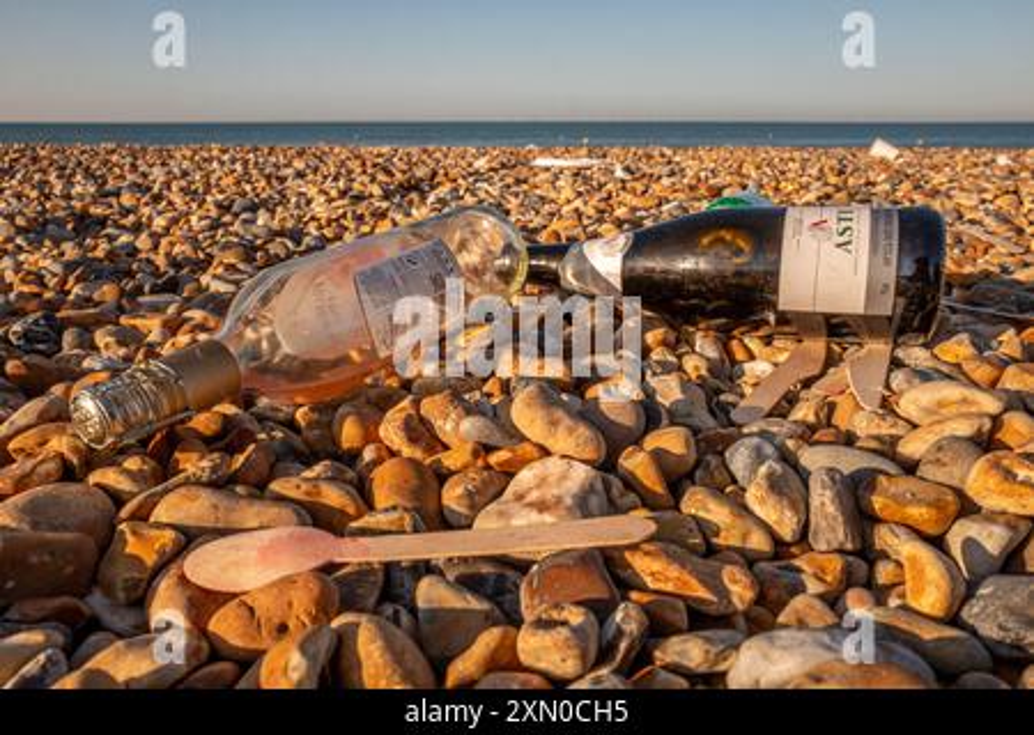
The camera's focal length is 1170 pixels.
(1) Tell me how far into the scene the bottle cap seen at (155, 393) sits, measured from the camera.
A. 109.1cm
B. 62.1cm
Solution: B
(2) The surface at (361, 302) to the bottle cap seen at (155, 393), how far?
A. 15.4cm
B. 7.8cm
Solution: A
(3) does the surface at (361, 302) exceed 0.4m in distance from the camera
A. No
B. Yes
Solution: B
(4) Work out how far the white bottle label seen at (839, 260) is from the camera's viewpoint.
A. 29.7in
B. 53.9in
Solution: A
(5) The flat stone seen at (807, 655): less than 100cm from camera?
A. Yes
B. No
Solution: A
